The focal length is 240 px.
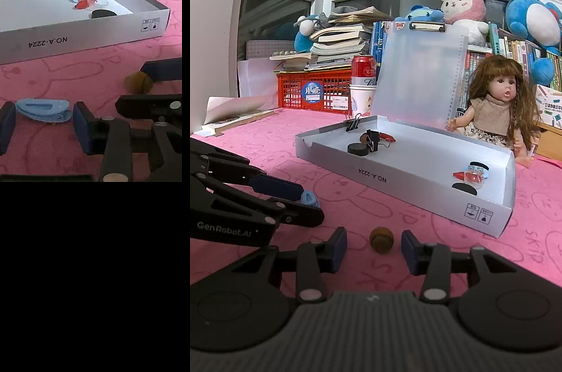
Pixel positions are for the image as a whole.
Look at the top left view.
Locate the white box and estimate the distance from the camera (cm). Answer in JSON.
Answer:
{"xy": [33, 44], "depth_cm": 21.2}

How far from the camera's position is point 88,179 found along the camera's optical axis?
0.067 metres

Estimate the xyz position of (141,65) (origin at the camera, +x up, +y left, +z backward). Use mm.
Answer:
(24, -50, -237)

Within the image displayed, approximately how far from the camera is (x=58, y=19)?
294 millimetres

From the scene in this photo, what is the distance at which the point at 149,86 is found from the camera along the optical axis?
0.204 m

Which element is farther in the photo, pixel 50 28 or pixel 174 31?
pixel 174 31

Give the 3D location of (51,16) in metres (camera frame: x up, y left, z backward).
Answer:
(0.094, 0.049, -0.297)

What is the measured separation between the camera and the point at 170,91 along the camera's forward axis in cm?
21.3

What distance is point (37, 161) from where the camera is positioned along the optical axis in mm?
147

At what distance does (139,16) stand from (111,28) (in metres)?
0.035

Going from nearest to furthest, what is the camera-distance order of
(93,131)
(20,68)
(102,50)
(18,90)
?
(93,131) → (18,90) → (20,68) → (102,50)

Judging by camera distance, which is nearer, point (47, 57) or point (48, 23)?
point (47, 57)

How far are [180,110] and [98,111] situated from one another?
66 millimetres

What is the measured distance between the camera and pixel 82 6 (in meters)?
0.321

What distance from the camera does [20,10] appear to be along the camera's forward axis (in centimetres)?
30.2

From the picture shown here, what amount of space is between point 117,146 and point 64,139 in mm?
83

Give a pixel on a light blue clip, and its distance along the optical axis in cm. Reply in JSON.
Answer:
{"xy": [42, 110], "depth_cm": 16.7}

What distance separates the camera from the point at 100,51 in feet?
0.807

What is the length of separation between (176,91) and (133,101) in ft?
0.212
